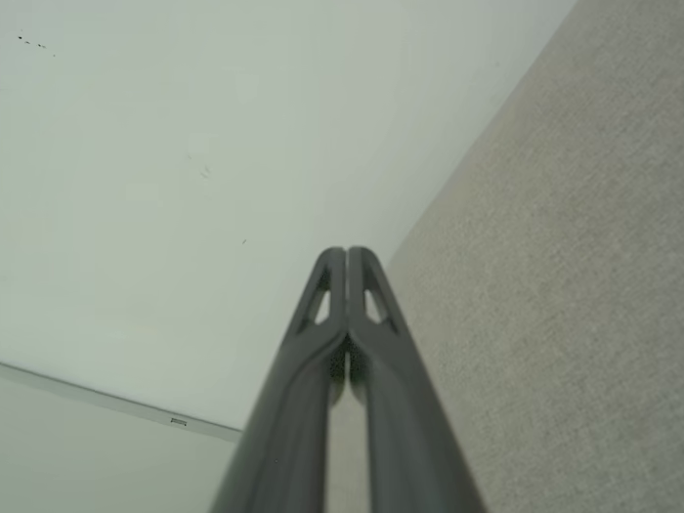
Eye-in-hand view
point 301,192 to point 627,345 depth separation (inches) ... 20
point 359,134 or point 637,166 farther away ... point 359,134
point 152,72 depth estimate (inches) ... 23
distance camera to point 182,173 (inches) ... 27
